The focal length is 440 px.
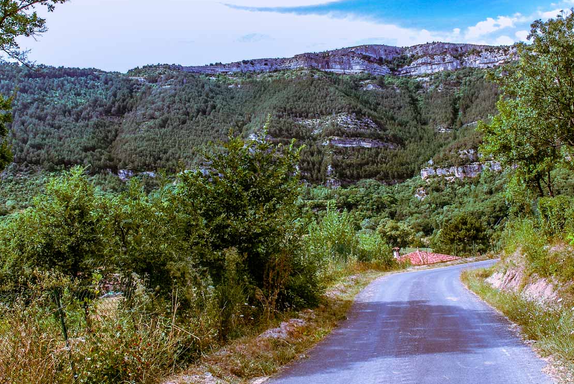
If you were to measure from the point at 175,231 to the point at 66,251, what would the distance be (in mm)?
4996

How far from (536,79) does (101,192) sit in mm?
14392

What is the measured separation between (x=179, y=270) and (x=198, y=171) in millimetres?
3234

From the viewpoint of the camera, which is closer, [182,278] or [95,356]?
[95,356]

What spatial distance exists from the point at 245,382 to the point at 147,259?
10.1 feet

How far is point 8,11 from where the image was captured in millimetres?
10298

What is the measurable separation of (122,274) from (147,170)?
235 feet

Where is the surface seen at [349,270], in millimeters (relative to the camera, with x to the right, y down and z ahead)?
(3871, 4808, 27098)

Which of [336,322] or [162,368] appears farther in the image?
[336,322]

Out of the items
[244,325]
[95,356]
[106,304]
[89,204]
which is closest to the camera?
[95,356]

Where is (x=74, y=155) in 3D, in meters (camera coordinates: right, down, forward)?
(-34.83, -6.15, 73.32)

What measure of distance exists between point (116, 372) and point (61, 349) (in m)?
0.67

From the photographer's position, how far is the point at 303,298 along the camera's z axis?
472 inches

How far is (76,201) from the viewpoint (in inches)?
485

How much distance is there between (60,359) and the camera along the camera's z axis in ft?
16.8

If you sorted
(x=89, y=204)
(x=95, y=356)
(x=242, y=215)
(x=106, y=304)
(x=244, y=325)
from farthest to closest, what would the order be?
(x=89, y=204), (x=242, y=215), (x=244, y=325), (x=106, y=304), (x=95, y=356)

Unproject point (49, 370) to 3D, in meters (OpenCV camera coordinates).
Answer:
(-2.49, 1.87, 4.86)

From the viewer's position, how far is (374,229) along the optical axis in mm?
71396

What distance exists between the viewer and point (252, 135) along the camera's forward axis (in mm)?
14525

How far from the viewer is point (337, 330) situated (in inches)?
395

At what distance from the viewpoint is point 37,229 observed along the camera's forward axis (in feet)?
41.3

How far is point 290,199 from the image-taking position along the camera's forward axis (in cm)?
1124

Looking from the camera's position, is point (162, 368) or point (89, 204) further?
point (89, 204)
